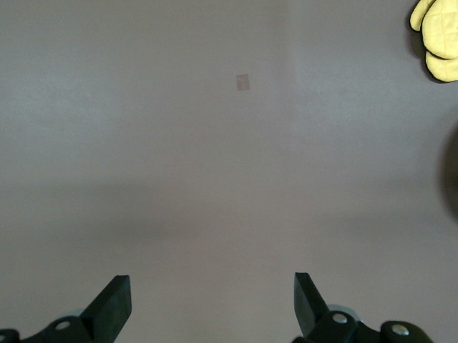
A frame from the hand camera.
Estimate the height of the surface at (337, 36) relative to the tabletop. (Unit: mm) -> 0
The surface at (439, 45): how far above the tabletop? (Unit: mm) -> 30
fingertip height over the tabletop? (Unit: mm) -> 396
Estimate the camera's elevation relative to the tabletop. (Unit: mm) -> 549
